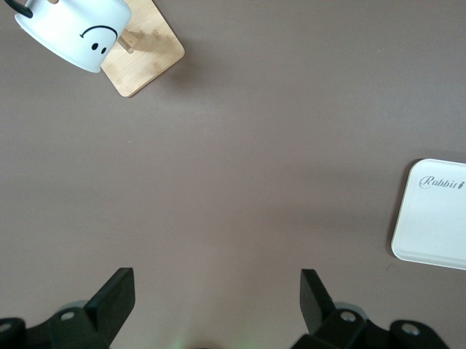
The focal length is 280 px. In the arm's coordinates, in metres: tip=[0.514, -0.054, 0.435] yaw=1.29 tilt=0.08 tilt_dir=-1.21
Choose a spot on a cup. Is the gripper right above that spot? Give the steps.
Cup: at (76, 33)
Spot straight below the gripper: (244, 178)
Error right in the picture ≈ -0.166 m
Error up in the picture ≈ 0.201 m
Picture right, in the arm's axes = (cos(yaw), sin(yaw)) = (cos(1.29), sin(1.29)) = (0.277, 0.961)
Picture up, in the arm's axes = (-sin(yaw), cos(yaw)) = (-0.961, 0.277)
Move = error right * picture right + error up * picture up = -0.166 * (0.277, 0.961) + 0.201 * (-0.961, 0.277) = (-0.239, -0.104) m
New position = tip + move = (0.514, -0.054) + (-0.239, -0.104) = (0.275, -0.158) m
Distance to move = sqrt((-0.239)^2 + (-0.104)^2) = 0.261 m
Lined up (within 0.02 m)? 0.261 >= 0.02, so no
